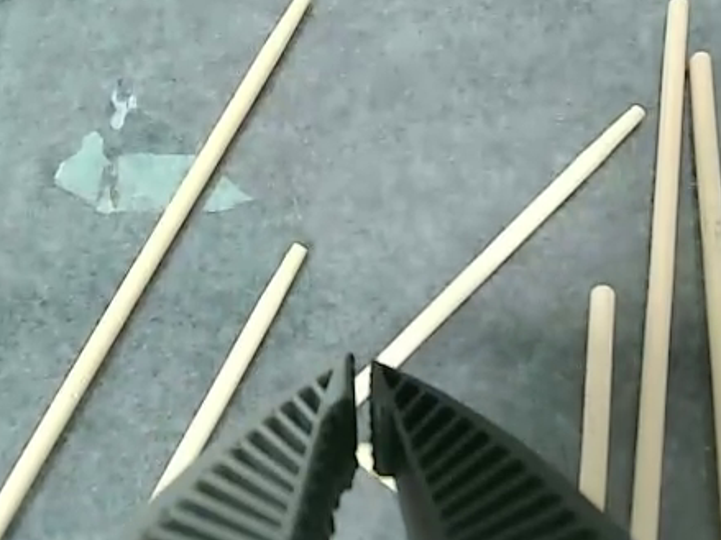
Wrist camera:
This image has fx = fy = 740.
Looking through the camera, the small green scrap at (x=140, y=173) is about 22cm away.
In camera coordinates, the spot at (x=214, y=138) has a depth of 21cm.
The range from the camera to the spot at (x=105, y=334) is 20cm.
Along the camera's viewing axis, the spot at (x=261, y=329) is 19cm out.
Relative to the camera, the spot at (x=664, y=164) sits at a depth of 18cm.
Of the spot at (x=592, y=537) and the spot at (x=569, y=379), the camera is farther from the spot at (x=569, y=379).
